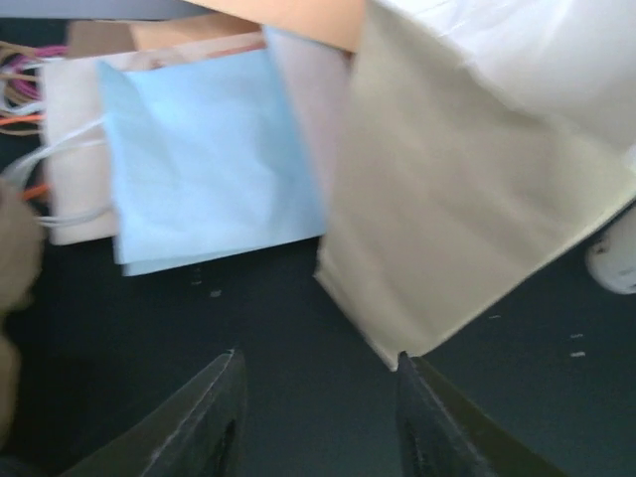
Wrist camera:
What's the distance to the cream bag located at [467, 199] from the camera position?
approx. 5.9 inches
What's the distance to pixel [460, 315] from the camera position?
approx. 7.8 inches
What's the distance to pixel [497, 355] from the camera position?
approx. 13.5 inches
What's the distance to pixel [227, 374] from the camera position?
approx. 3.4 inches
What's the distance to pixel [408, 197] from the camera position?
approx. 7.2 inches
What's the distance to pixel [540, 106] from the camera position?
approx. 12.2 inches
